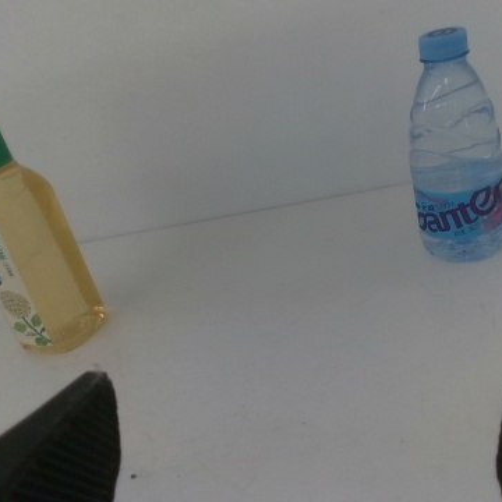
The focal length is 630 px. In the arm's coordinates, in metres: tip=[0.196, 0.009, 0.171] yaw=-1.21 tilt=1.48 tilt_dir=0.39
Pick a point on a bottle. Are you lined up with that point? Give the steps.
Bottle: pixel (11, 223)
Spot straight below the gripper: below the image
Offset right in the image: about -0.208 m
Offset up in the image: about 0.310 m
Image right, in the arm's axes = (cos(yaw), sin(yaw)) = (cos(-1.21), sin(-1.21)) = (0.353, -0.936)
Image up, in the arm's axes = (-sin(yaw), cos(yaw)) = (0.936, 0.353)
Move = offset right * image right + offset up * image up = -0.208 * (0.353, -0.936) + 0.310 * (0.936, 0.353) = (0.217, 0.304) m
Target = tip + move = (0.196, 0.009) + (0.217, 0.304) = (0.413, 0.313) m
Length of the move = sqrt(0.217^2 + 0.304^2) = 0.374 m
Lined up (within 0.02 m)? 0.374 >= 0.02, so no
